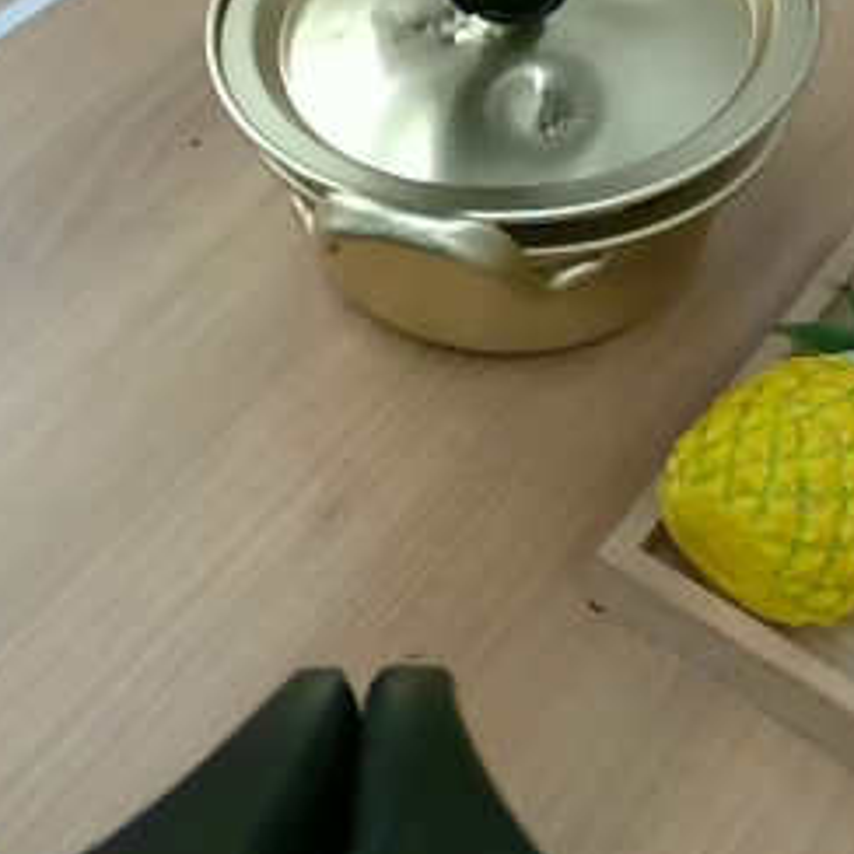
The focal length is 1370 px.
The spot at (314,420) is 0.0 in above the table.
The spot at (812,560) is 2.1 in above the table.
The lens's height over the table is 12.7 in.
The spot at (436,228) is 3.3 in above the table.
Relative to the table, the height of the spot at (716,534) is 1.9 in.
